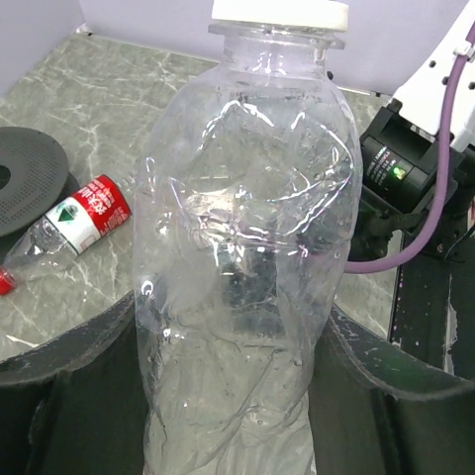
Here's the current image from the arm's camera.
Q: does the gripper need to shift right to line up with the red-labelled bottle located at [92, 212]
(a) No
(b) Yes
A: a
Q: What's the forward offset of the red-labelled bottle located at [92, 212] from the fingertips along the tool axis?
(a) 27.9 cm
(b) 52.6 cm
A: a
